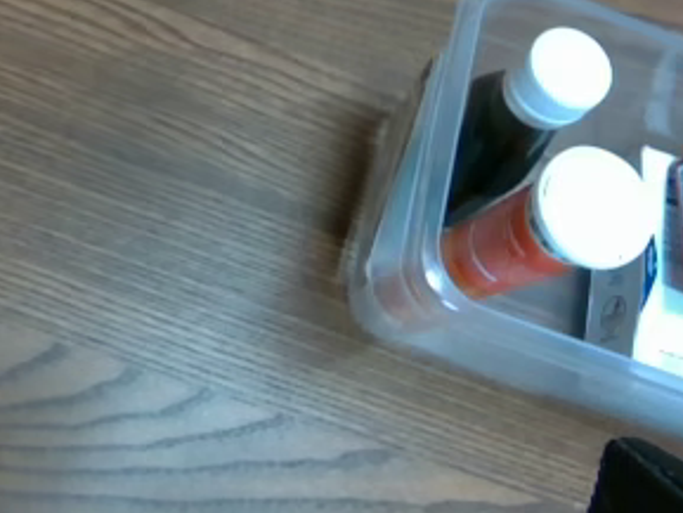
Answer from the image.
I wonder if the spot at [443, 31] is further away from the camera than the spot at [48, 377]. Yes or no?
yes
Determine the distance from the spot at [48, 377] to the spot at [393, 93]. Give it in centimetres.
21 centimeters
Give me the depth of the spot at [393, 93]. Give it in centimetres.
37 centimeters
